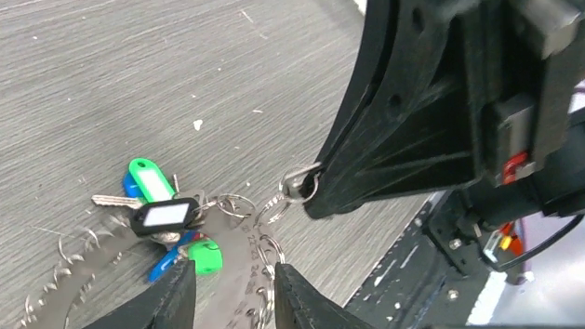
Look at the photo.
**Question:** Which side of the small silver key @ column 104, row 200, left or right in the camera view, faces away from the green tag @ column 203, row 251?
**Answer:** Left.

**Question:** Would pushing the small silver key @ column 104, row 200 toward the gripper mean moving it leftward in the camera's view?
**Answer:** No.

